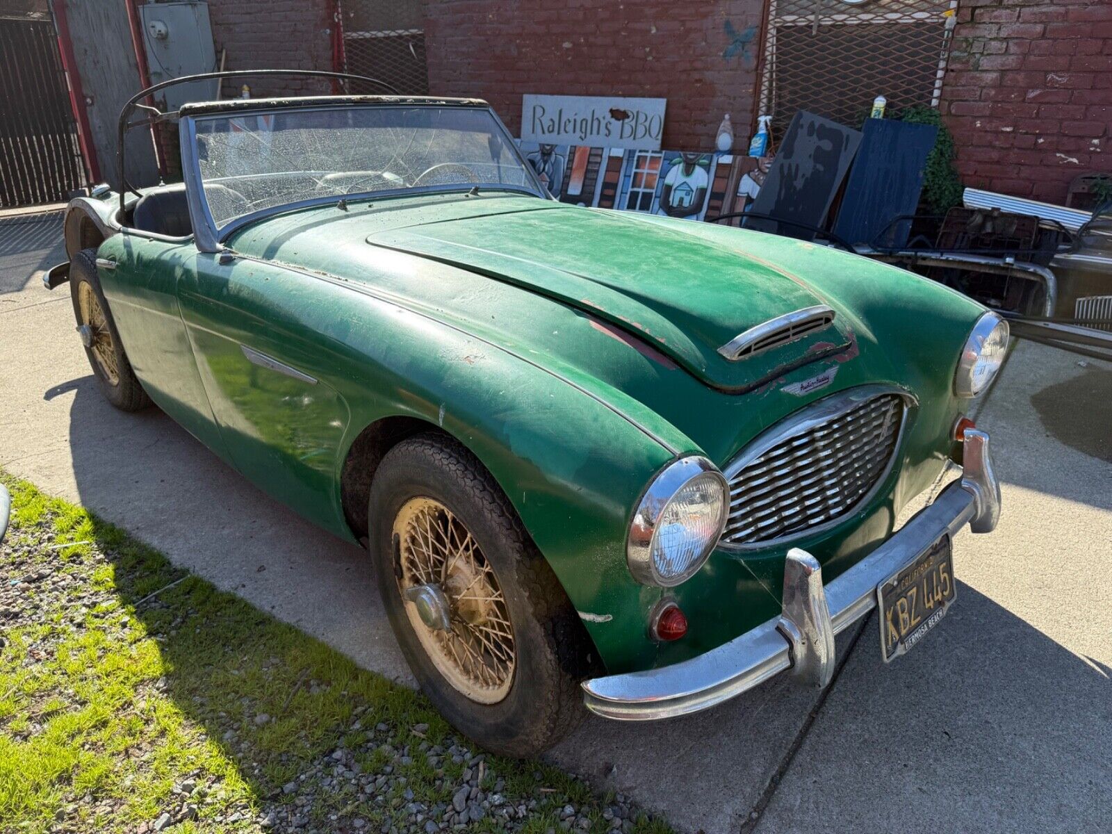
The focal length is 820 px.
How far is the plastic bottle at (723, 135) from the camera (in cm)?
692.6
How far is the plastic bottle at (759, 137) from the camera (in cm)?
671.5
